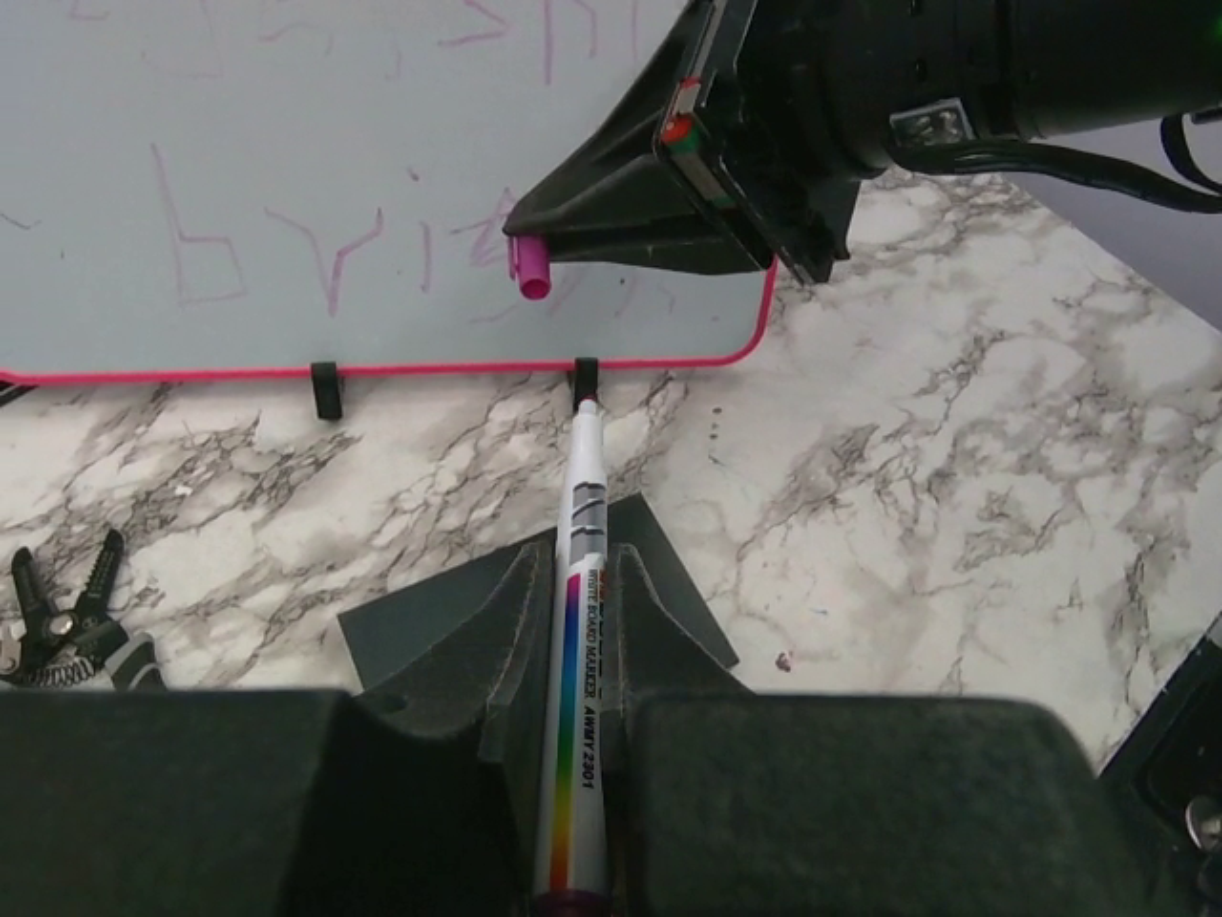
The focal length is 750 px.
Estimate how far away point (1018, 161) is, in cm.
18.1
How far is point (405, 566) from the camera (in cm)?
37.8
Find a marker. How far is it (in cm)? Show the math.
Position in the image: (527, 249)
Endpoints: (529, 237), (529, 298)
Size in pixels = 298 - 237 = 61 px
Real size ≈ 2.2 cm
Depth = focal length × real size / size in pixels = 750 × 2.2 / 61 = 27.0 cm
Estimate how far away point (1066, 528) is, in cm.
44.3
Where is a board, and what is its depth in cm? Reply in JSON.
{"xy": [252, 186], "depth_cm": 34.6}
